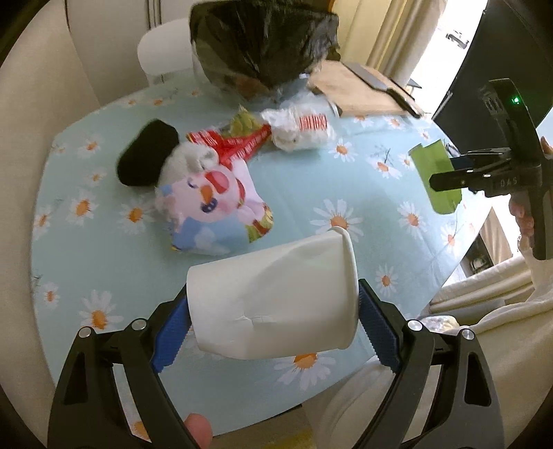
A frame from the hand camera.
Question: Quick one: the spot at pixel x=168, y=361 nearer the lens than the spot at pixel x=318, y=322?
[A] Yes
[B] No
Answer: [A] Yes

Question: Is the spot at pixel x=191, y=278 less than 6cm out from the lens?
[A] No
[B] Yes
Answer: [A] No

Question: Looking at this photo, what's the depth of the spot at pixel x=265, y=273?
[A] 24.1cm
[B] 15.5cm
[C] 10.0cm
Answer: [C] 10.0cm

Question: Answer this for the image: the spot at pixel x=440, y=339 closer to the camera than the spot at pixel x=406, y=295?
[A] No
[B] Yes
Answer: [B] Yes

